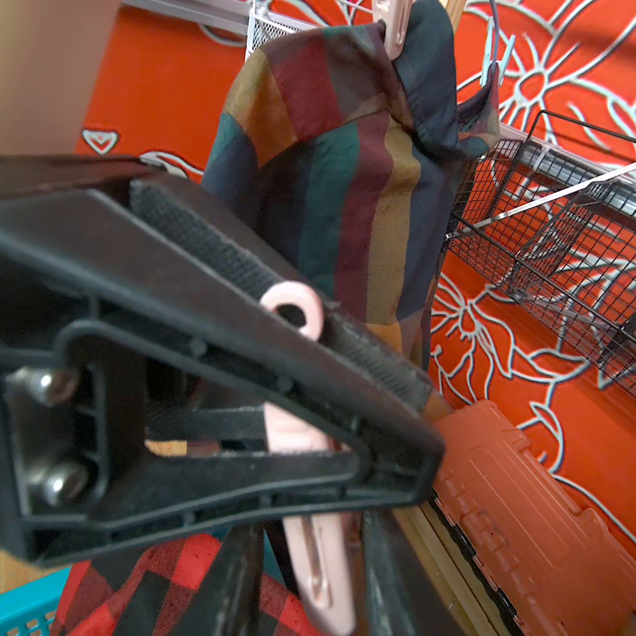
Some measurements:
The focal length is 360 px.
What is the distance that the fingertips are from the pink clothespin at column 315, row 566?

16 mm

